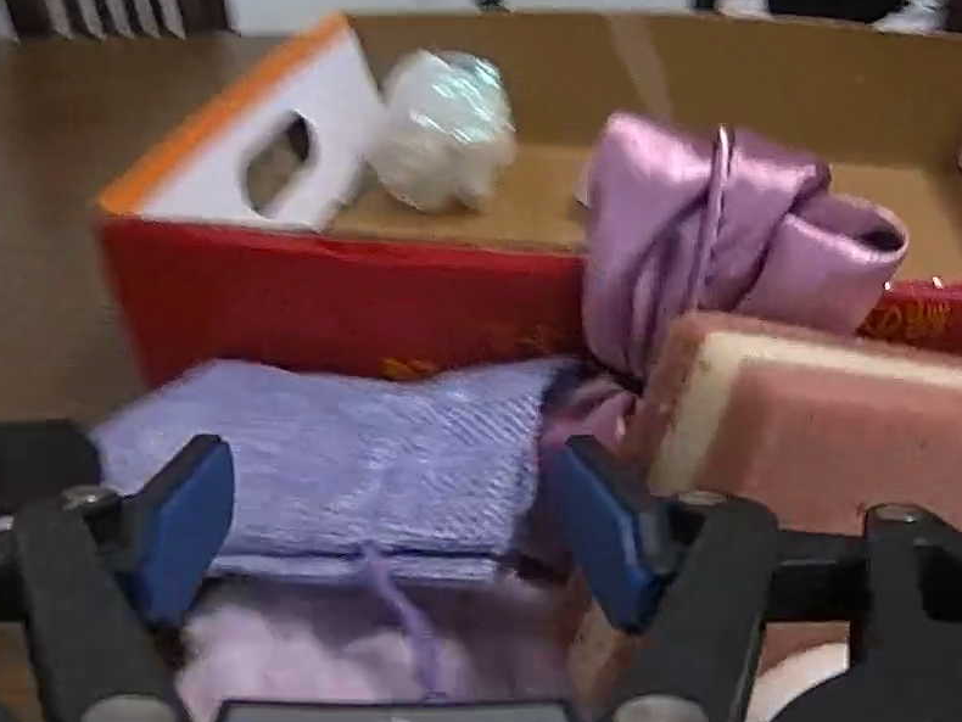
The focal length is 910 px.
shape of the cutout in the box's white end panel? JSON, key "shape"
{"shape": "oval"}
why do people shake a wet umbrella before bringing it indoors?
To get the water off so it doesn't drip on the floor.
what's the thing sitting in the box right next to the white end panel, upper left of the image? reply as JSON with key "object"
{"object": "crumpled white shiny ball"}
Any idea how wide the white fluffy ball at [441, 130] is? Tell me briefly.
Looks like 57 millimetres.
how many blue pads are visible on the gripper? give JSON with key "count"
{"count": 2}
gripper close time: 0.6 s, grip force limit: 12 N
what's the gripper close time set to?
0.6 s
